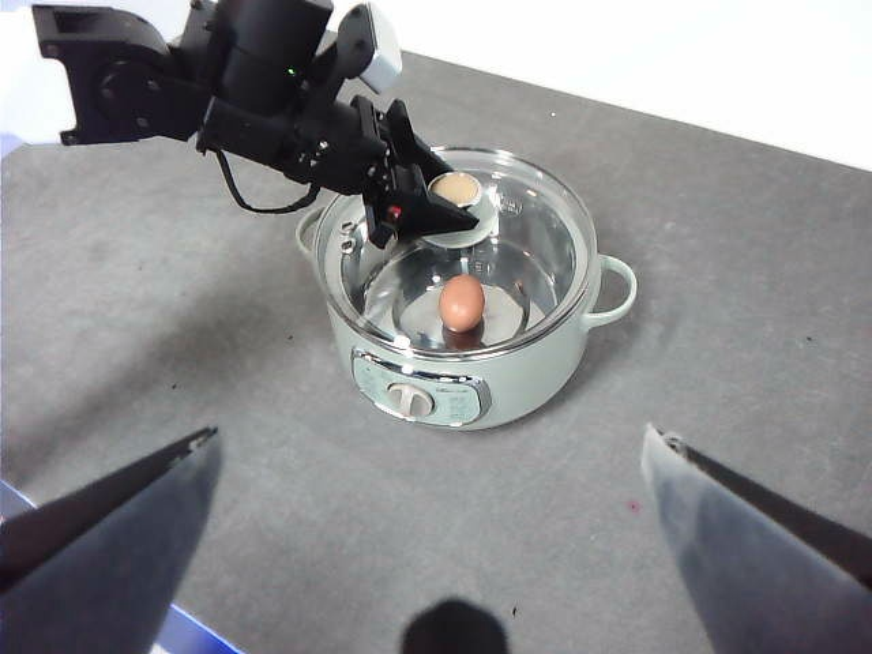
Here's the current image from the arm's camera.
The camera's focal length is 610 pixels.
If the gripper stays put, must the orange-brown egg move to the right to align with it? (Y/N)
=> N
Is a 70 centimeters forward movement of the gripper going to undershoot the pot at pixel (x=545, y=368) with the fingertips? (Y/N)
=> N
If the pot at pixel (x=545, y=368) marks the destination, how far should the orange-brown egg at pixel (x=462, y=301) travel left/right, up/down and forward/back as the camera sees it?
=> 6.7 centimeters right, 5.7 centimeters down, 4.7 centimeters back
